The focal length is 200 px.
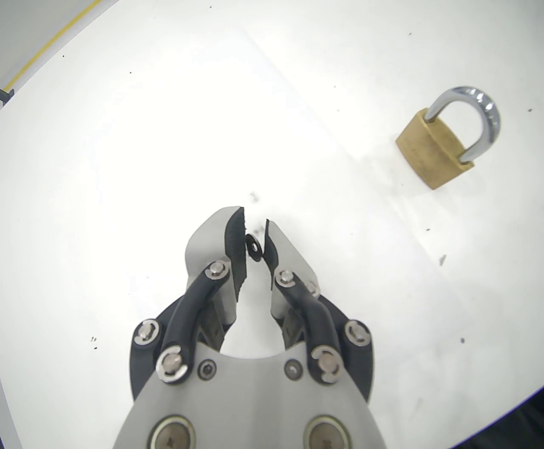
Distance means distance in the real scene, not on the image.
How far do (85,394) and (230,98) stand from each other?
0.297 meters

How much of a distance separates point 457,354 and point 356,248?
9.0cm

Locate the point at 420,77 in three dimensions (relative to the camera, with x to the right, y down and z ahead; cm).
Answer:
(13.1, -11.9, 15.0)

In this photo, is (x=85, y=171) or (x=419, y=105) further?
(x=85, y=171)

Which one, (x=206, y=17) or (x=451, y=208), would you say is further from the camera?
(x=206, y=17)

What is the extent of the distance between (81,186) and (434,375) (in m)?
0.337

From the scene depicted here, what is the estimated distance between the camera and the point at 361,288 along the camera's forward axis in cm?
13.4

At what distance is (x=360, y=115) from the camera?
0.507ft

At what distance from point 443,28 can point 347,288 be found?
237mm

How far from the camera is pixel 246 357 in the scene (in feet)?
0.464

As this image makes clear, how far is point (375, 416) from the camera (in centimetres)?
11.9

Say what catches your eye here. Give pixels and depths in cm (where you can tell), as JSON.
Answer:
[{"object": "key", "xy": [254, 247]}, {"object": "lock", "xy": [433, 149], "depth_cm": 11.3}]

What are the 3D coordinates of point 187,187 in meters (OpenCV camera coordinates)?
(-0.060, -0.034, 0.176)

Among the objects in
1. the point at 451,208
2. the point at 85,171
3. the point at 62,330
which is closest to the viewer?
the point at 451,208

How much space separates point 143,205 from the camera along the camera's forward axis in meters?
0.183

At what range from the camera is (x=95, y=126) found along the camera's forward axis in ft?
0.707

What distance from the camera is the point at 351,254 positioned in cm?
13.9

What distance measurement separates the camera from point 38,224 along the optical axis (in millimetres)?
210
